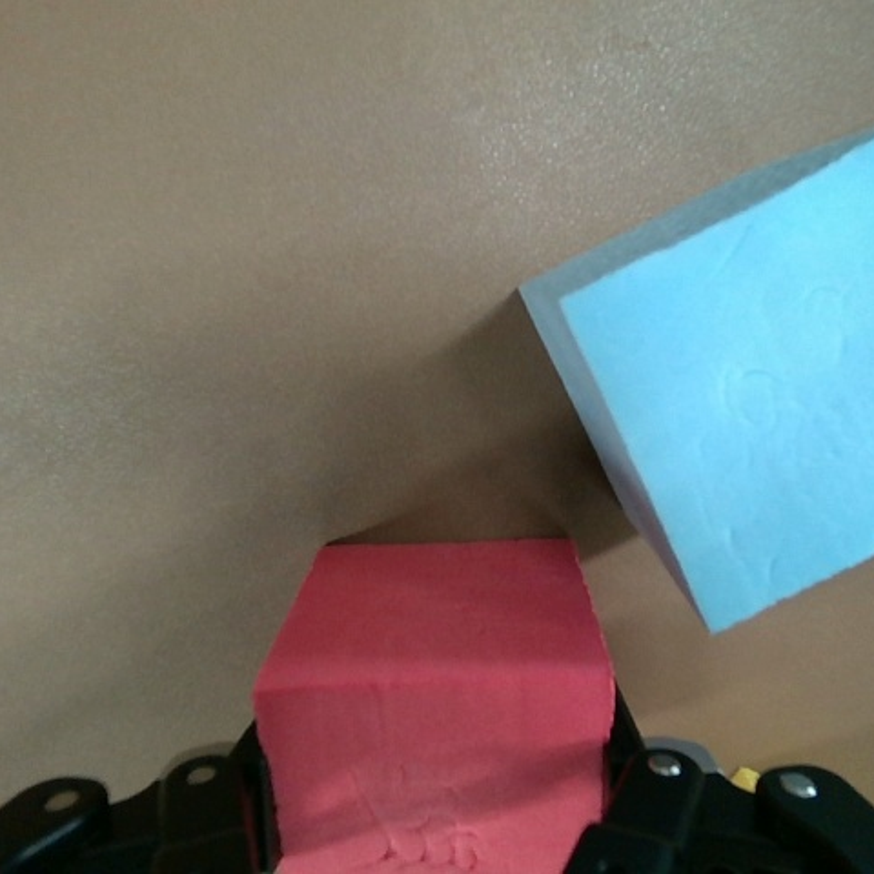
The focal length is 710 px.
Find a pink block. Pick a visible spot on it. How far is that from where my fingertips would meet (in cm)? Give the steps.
Where the fingertips would meet: pixel (449, 696), depth ≈ 16.4 cm
Pink block: pixel (432, 696), depth ≈ 11.4 cm
Ahead = object depth − fingertip depth = 11.4 − 16.4 = -5.0 cm
Right of the fingertips ≈ 0.0 cm
Down from the fingertips ≈ -1.8 cm
Distance = √(ahead² + right² + down²) = √((-5.0)² + 0.0² + (-1.8)²) = 5.3 cm
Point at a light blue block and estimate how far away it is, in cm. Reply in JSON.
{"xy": [780, 355], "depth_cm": 10.5}
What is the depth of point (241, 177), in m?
0.15
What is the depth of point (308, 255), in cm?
15.2
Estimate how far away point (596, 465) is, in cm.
16.7
